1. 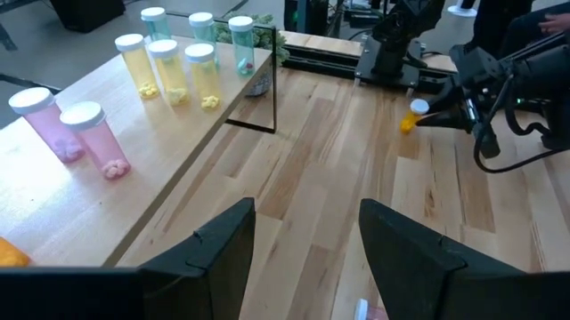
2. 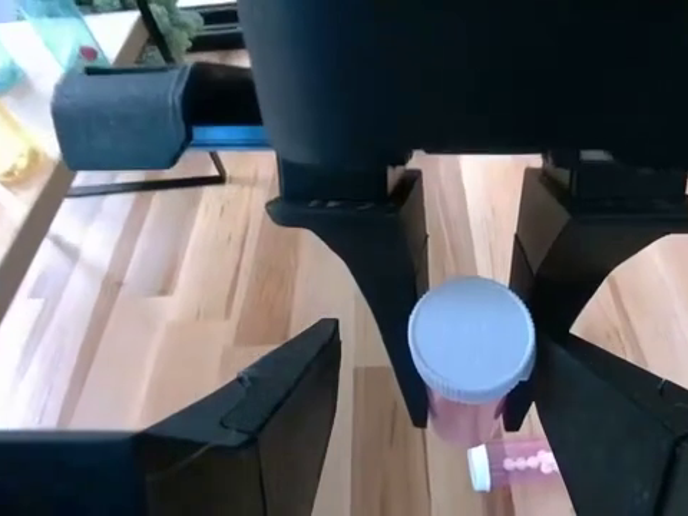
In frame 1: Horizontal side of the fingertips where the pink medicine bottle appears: left
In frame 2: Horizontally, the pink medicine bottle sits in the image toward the right.
